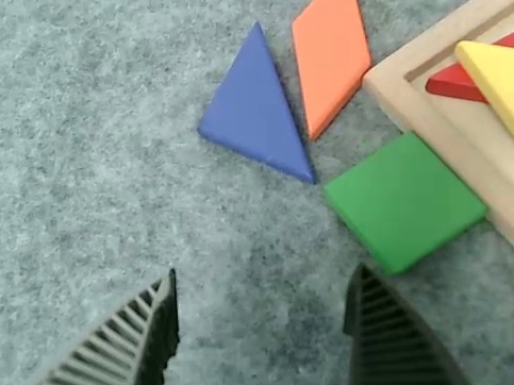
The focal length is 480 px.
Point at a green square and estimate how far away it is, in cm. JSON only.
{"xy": [404, 200], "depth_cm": 15.1}
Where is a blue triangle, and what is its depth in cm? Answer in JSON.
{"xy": [255, 110], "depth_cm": 17.2}
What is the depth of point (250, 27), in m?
0.20
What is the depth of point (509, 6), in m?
0.17
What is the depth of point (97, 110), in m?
0.20
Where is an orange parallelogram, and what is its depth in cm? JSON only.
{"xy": [330, 51], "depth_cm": 17.3}
